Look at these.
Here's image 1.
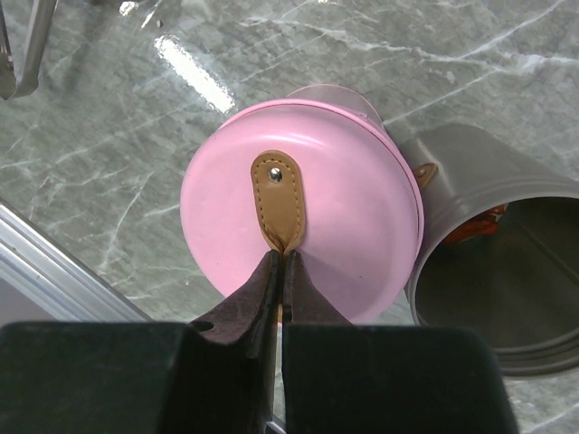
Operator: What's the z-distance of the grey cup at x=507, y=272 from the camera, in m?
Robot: 0.251
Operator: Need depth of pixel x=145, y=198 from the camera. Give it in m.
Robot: 0.346
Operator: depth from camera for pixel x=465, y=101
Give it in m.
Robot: 0.273
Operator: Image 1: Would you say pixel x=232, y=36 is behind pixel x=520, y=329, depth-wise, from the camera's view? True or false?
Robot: True
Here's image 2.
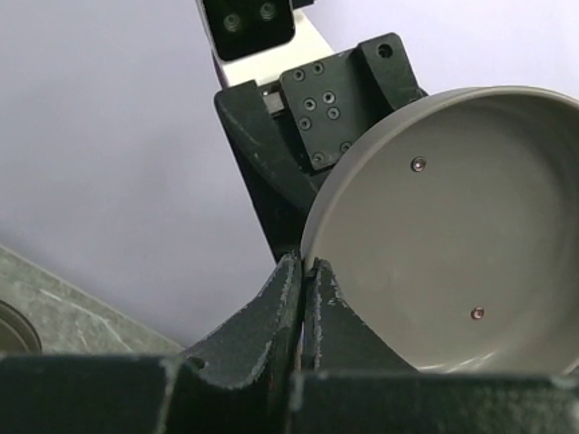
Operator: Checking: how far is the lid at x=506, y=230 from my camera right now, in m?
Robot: 0.169
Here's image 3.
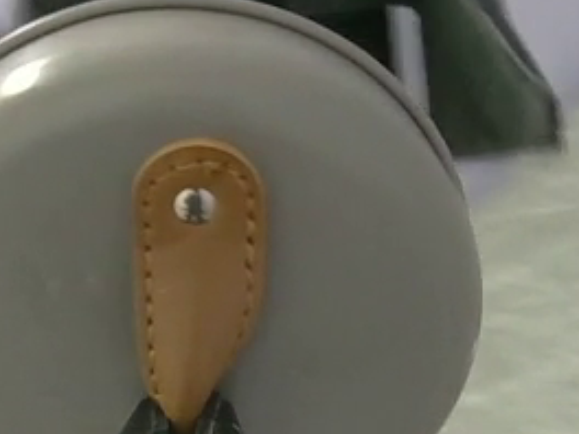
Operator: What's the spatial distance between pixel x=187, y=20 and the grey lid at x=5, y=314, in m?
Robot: 0.054
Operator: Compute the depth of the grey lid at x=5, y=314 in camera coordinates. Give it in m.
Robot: 0.134
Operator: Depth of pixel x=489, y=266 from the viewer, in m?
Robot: 0.766
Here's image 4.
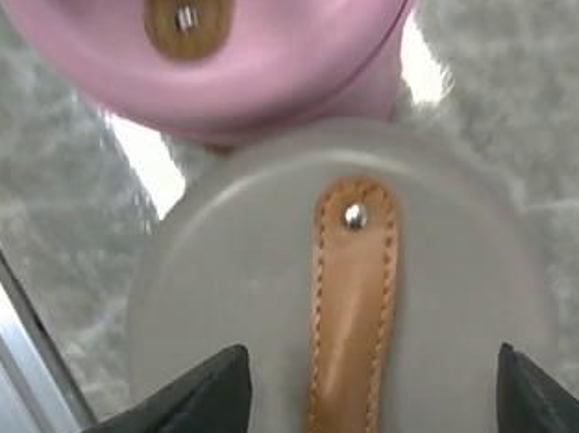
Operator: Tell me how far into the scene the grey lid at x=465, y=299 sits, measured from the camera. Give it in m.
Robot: 0.164
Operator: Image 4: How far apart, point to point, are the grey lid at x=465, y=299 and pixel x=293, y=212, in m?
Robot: 0.045
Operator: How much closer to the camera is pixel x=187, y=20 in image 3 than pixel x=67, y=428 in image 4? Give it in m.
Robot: 0.218
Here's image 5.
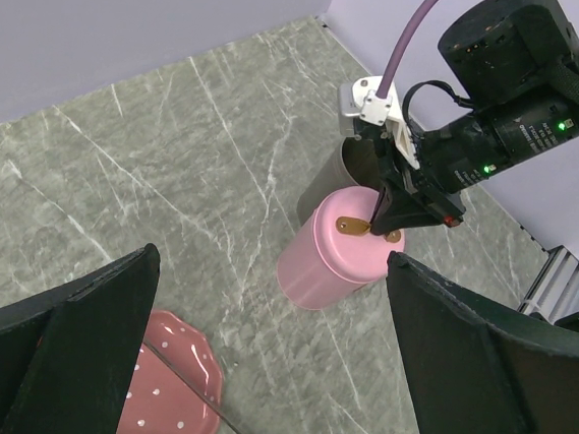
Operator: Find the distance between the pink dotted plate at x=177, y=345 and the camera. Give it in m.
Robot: 0.472
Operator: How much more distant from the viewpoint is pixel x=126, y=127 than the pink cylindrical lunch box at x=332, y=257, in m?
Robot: 0.165
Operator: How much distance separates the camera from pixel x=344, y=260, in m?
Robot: 0.421
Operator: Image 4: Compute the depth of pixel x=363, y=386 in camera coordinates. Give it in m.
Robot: 0.159
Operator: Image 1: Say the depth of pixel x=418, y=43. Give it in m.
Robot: 0.262
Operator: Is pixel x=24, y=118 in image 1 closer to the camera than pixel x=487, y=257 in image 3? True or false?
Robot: True
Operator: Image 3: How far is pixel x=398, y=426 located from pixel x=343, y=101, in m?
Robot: 0.058
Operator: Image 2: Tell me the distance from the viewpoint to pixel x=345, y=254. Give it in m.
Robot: 0.159
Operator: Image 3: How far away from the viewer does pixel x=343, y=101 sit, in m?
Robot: 0.130
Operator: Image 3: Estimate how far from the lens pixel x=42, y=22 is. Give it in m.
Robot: 0.132
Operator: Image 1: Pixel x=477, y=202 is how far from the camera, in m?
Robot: 0.153
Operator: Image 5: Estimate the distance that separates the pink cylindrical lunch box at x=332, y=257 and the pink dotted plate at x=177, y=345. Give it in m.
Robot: 0.214
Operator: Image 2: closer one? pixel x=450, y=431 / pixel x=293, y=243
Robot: pixel x=450, y=431
